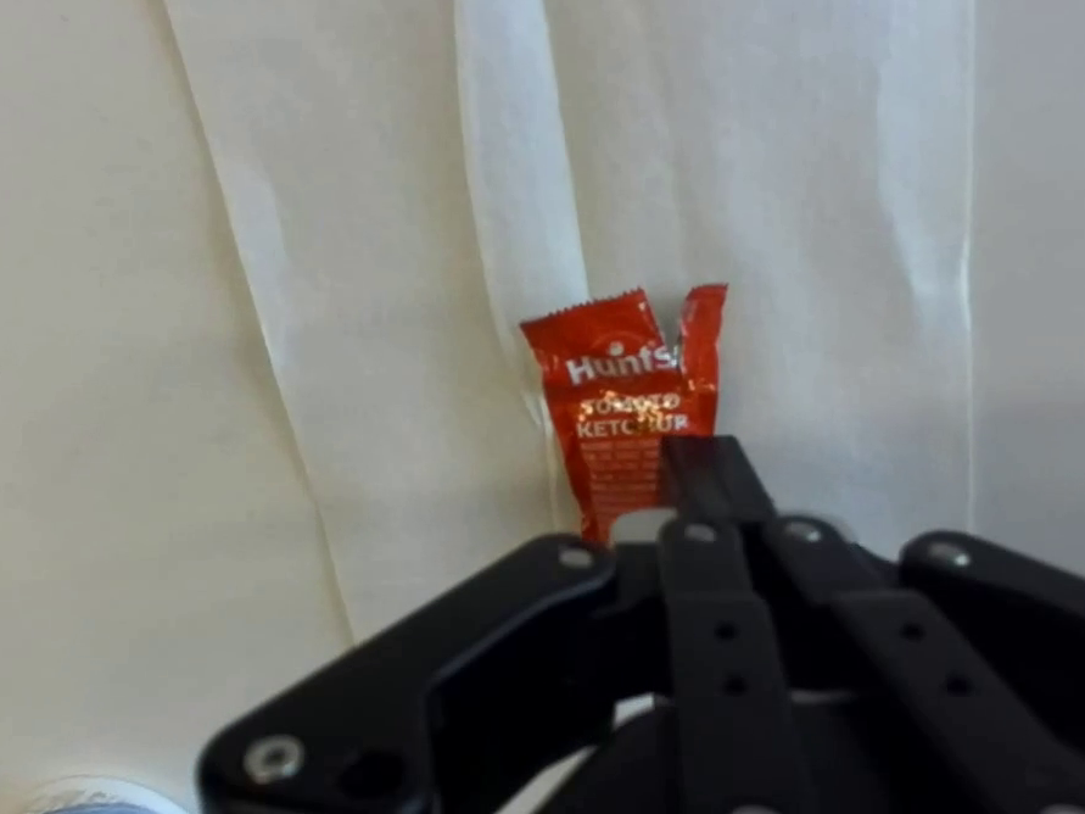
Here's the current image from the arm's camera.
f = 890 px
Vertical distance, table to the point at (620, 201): 0.000 metres
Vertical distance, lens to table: 0.188 metres
